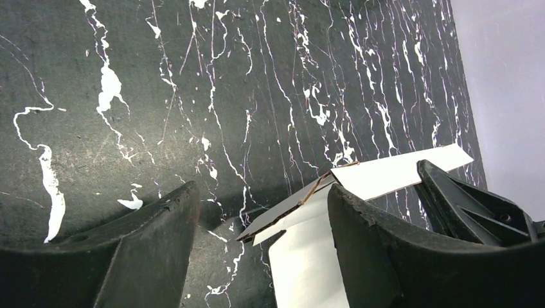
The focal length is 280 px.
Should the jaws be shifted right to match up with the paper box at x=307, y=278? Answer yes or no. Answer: Yes
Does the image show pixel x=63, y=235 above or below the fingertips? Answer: Below
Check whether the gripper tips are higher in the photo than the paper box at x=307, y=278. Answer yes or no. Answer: Yes
